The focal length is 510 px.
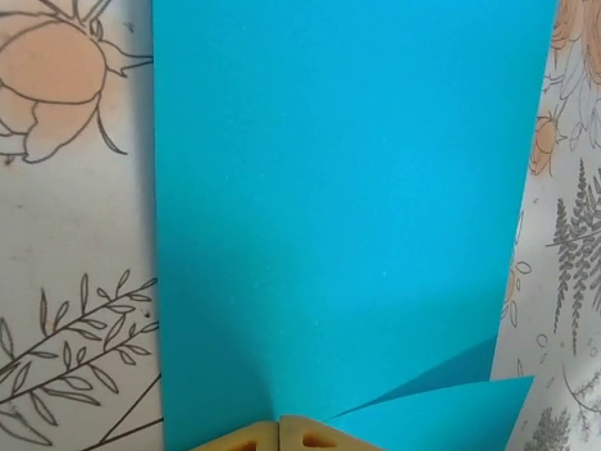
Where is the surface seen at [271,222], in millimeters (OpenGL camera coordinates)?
(-5, 0, -86)

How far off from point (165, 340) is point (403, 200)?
0.058 meters

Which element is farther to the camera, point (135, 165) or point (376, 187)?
point (376, 187)

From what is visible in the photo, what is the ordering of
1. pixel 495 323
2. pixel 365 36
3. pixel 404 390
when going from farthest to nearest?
pixel 495 323 > pixel 404 390 > pixel 365 36

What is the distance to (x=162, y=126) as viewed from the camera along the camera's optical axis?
0.071 meters

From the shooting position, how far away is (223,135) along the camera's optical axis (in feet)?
0.255

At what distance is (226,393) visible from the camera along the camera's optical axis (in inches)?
3.31

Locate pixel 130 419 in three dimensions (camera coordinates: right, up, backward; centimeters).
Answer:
(-2.6, -2.9, -7.3)

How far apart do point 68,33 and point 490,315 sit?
123mm

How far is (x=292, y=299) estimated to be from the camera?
0.300 ft

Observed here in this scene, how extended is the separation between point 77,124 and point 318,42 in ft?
0.143

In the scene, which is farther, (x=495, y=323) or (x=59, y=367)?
(x=495, y=323)

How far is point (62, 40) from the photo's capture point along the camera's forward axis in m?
0.061

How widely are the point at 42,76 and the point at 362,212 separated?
6.1 centimetres

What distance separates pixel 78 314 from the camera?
0.066 meters

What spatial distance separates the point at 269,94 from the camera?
0.082 metres

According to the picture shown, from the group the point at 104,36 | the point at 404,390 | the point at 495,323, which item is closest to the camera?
the point at 104,36

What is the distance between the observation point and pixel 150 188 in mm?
71

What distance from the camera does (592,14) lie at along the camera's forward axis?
0.169 meters

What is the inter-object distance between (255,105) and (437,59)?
49mm

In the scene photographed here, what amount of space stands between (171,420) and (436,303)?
2.78 inches

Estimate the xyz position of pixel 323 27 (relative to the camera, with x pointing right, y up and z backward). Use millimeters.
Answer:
(4, 33, -88)

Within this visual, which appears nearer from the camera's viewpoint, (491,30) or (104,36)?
(104,36)
